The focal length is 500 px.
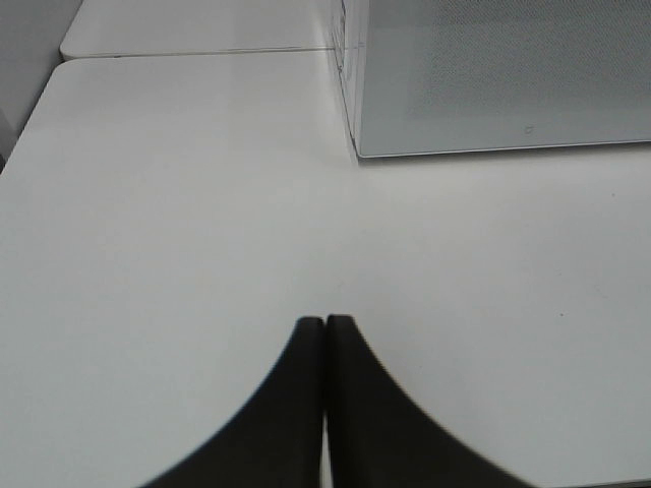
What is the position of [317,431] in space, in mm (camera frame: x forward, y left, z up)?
(75, 1, -31)

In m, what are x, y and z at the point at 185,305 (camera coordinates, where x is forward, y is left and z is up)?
(0.413, 0.113, -0.069)

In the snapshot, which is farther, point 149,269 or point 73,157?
point 73,157

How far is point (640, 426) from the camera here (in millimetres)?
344

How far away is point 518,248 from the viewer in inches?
17.50

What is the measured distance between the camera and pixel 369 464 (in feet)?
0.206

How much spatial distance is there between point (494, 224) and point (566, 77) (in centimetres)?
14.3

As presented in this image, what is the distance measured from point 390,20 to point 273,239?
209 mm

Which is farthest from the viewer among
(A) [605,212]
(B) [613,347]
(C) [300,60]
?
(C) [300,60]

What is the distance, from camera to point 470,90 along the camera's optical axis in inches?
17.98

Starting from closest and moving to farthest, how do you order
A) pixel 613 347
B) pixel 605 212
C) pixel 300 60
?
1. pixel 613 347
2. pixel 605 212
3. pixel 300 60

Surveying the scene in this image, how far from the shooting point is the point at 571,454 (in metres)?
0.333

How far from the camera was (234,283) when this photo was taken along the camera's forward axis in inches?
16.80

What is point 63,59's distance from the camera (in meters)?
0.678

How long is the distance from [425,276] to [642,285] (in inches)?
6.92

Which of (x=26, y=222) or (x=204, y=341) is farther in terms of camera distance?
(x=26, y=222)

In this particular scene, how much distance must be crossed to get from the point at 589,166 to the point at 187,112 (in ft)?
1.437

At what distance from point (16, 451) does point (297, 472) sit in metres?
0.367

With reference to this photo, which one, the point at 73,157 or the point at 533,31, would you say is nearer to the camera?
the point at 533,31

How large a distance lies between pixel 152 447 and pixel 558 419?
0.278m

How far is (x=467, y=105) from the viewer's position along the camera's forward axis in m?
0.468

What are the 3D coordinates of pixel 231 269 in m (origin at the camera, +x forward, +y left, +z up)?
(0.436, 0.080, -0.042)

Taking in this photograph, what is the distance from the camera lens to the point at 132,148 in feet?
1.784
